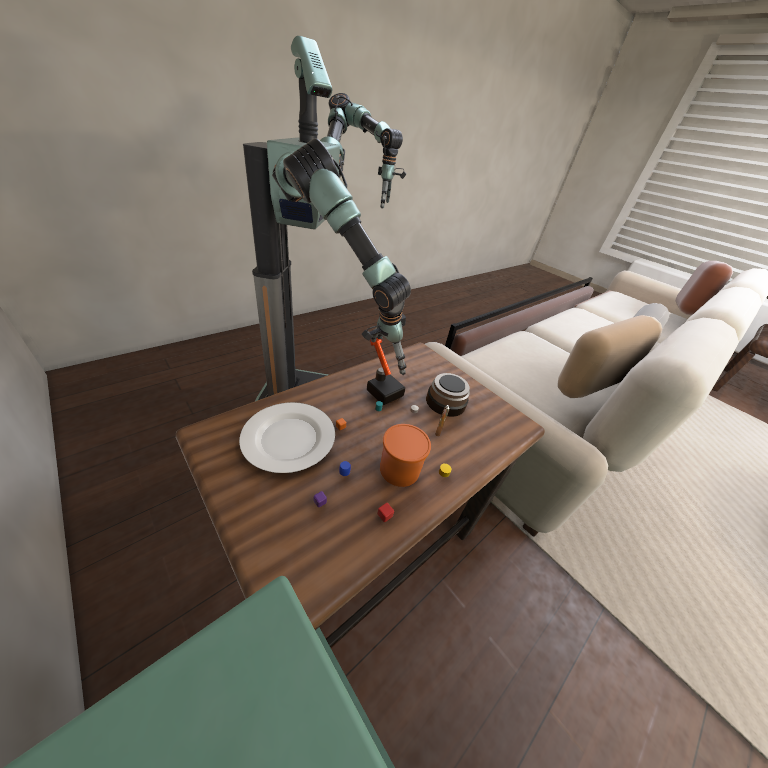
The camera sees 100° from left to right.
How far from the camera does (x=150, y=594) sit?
48.86 inches

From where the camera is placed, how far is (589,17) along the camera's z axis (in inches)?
128.60

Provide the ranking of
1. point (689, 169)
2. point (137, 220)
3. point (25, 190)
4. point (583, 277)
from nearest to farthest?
1. point (25, 190)
2. point (137, 220)
3. point (689, 169)
4. point (583, 277)

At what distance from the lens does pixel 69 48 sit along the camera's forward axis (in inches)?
57.22

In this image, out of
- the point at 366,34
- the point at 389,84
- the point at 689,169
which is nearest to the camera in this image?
the point at 366,34

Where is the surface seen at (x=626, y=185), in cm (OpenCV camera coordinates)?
(310.9, -254.5, 412.1)

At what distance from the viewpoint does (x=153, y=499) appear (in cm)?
152.3

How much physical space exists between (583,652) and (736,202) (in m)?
4.816

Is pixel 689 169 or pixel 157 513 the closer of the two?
pixel 157 513

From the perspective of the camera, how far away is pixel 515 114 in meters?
3.366

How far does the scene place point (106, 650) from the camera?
1.105 m

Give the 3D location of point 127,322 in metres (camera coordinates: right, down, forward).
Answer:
(-1.752, -0.420, 2.195)

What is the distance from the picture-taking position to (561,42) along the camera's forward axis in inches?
126.70

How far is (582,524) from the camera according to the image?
1.706 meters

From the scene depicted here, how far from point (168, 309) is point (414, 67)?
2.594m

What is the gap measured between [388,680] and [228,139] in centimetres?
287.5

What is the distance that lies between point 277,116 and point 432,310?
208.9cm

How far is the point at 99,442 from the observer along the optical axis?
67.63 inches

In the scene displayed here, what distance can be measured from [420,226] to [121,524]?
3397 millimetres

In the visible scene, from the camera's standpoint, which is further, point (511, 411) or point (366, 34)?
point (366, 34)

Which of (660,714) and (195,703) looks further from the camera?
(660,714)

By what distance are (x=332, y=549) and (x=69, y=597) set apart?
122.3cm

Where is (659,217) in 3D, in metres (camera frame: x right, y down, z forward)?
(3.357, -2.029, 3.917)
